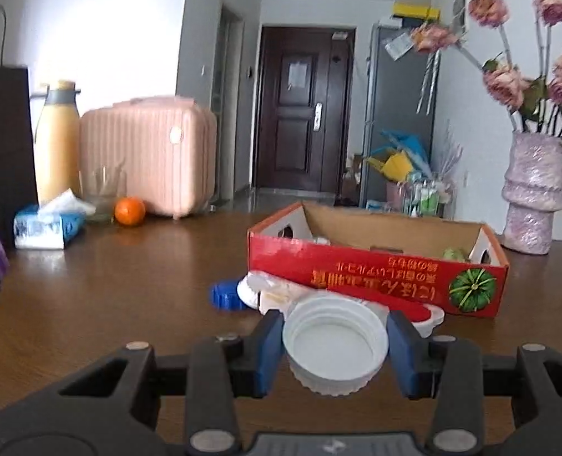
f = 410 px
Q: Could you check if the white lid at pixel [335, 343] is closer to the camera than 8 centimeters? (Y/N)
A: N
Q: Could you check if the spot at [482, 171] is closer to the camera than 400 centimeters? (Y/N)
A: Y
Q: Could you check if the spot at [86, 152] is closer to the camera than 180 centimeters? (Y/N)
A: Y
